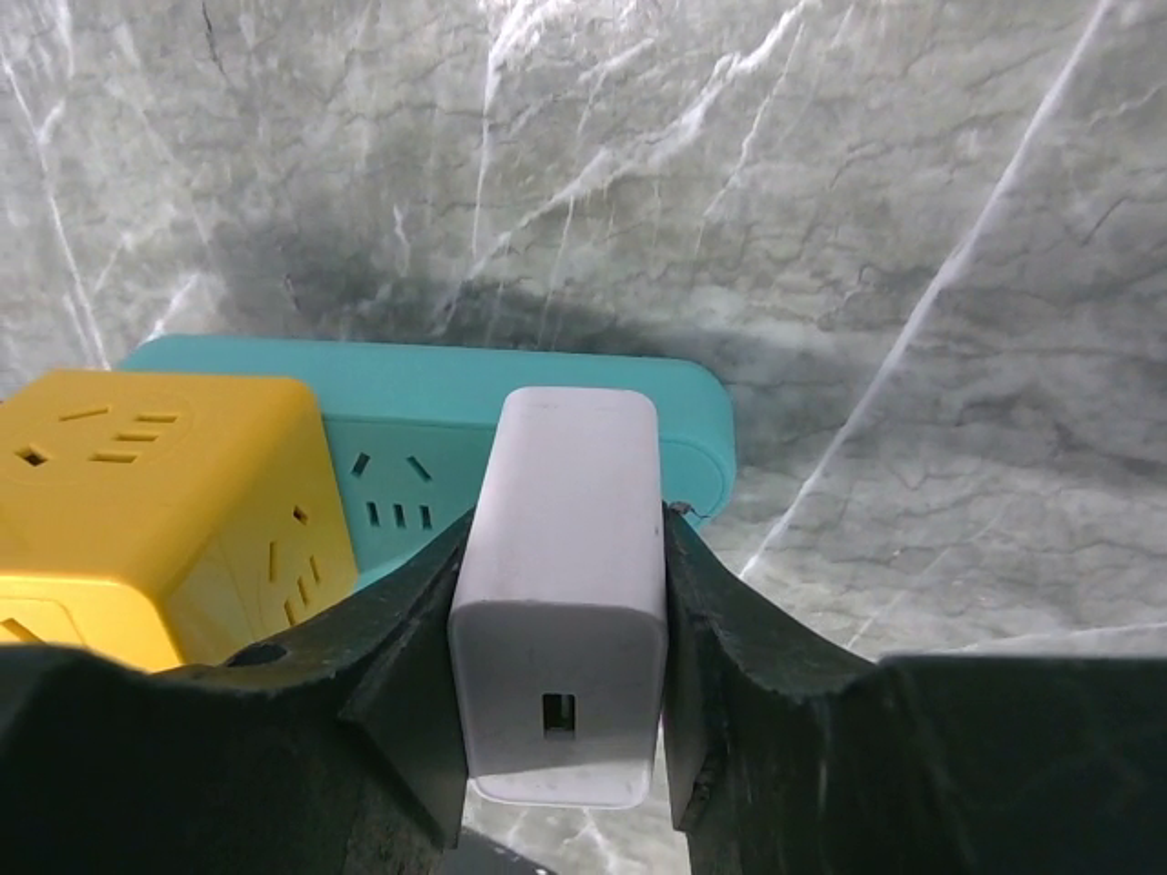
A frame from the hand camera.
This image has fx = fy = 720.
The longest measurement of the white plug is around three inches.
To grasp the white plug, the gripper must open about one inch.
